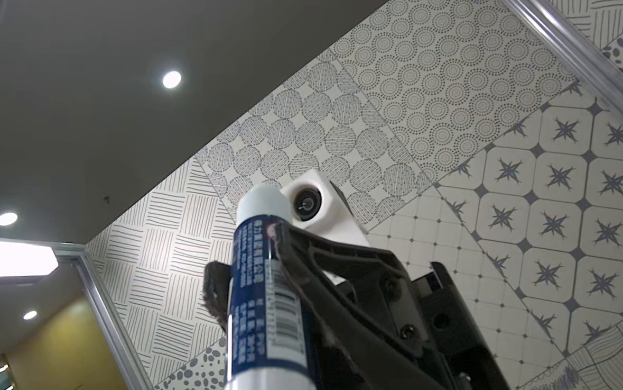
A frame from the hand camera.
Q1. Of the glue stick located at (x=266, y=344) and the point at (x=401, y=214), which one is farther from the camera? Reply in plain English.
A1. My answer is the point at (x=401, y=214).

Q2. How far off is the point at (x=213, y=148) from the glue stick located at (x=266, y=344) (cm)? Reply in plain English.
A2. Roughly 69.7 cm.

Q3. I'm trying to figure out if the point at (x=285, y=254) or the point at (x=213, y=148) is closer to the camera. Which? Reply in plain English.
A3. The point at (x=285, y=254), I think.

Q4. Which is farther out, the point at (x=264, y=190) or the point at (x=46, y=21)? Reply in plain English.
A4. The point at (x=46, y=21) is further away.

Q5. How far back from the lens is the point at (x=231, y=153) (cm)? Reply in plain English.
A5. It's 73.9 cm away.

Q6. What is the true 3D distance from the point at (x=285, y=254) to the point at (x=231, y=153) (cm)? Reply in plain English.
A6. About 65.9 cm, straight-line.

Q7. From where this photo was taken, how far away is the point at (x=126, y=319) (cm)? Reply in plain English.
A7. The camera is 71.0 cm from the point at (x=126, y=319).

